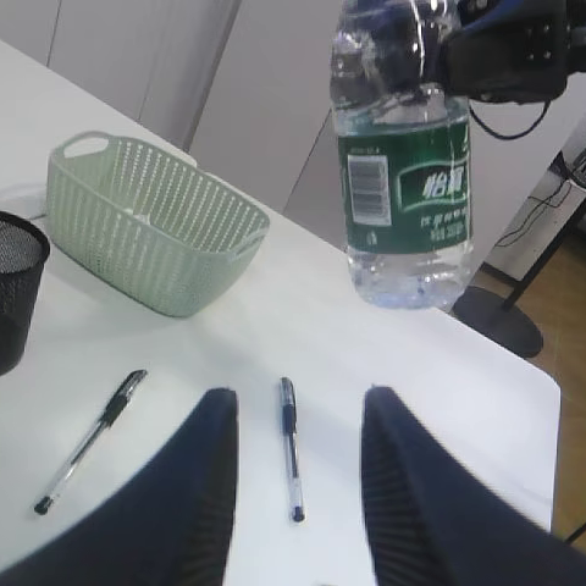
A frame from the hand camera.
(1) To push the bottle at column 402, row 131 aside, should the gripper travel along the left or right part of the frame? Return JSON.
Solution: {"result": "right"}
(2) If you ran np.fliplr on the photo, which side would the bottle at column 402, row 131 appear on, right or left? Return JSON.
Solution: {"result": "left"}
